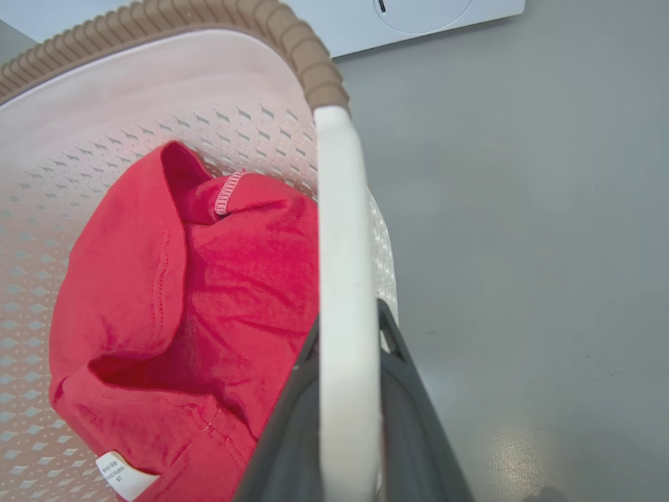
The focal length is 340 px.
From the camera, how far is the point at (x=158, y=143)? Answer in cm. Somewhere near 16.1 centimetres.
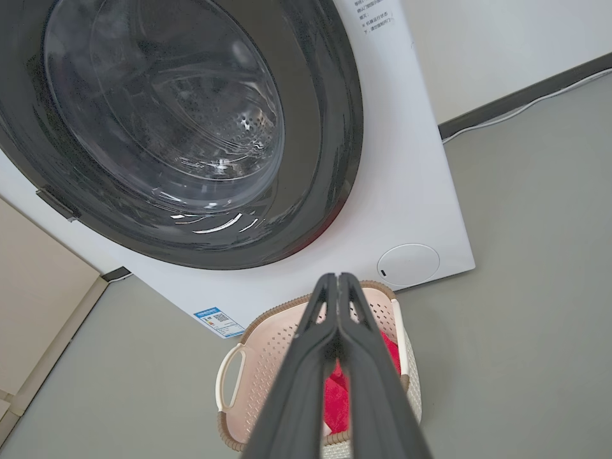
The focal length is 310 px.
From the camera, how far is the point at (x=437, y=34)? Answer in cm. Somewhere near 65.8 centimetres.
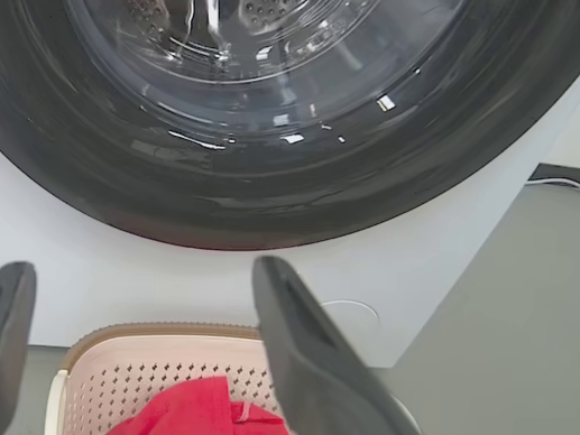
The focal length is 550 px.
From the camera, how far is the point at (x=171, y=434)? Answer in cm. Somewhere near 47.0 centimetres.
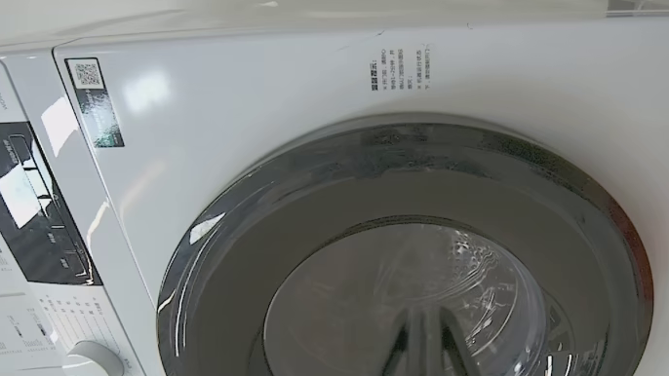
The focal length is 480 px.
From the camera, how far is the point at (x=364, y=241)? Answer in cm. Somewhere near 45.2 centimetres.
